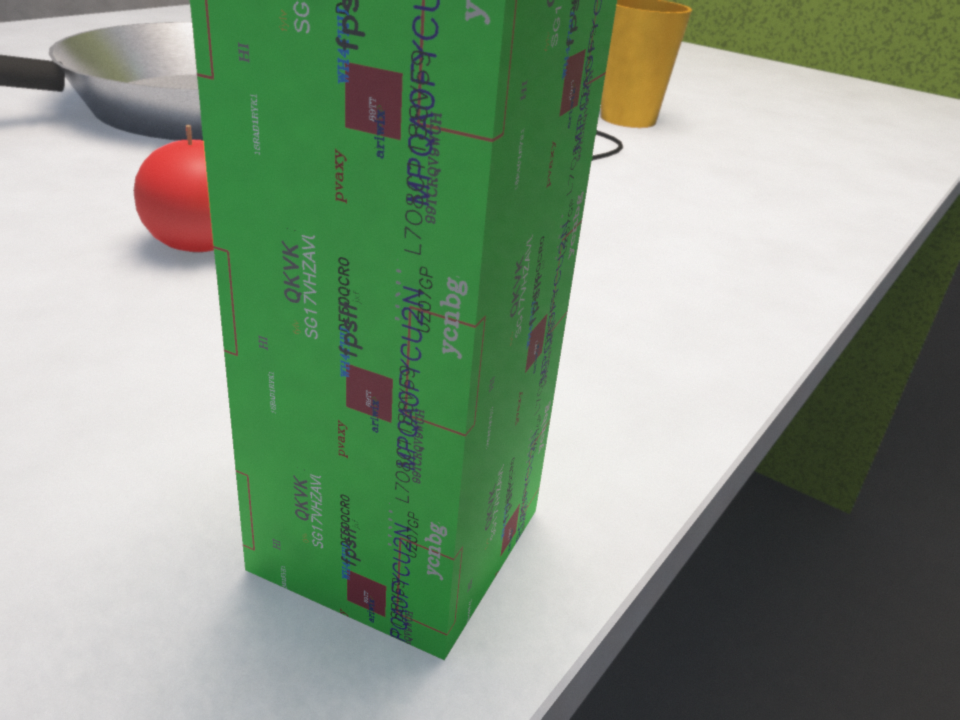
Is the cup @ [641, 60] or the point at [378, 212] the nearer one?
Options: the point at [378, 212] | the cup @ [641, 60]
the point at [378, 212]
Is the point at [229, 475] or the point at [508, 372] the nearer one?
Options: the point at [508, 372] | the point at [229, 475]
the point at [508, 372]
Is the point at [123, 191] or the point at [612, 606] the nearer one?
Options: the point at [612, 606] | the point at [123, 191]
the point at [612, 606]
